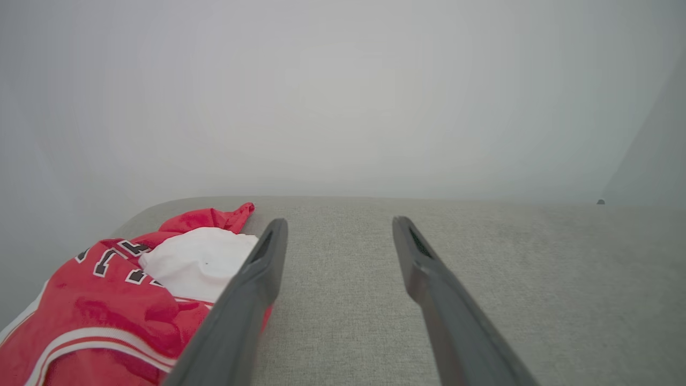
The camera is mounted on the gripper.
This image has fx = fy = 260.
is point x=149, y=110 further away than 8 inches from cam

yes

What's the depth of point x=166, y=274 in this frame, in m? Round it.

0.24 metres

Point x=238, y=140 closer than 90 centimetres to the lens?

yes

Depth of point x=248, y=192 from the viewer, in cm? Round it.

60 centimetres

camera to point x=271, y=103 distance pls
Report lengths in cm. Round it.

52 centimetres

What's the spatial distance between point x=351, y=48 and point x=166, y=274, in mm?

444 millimetres

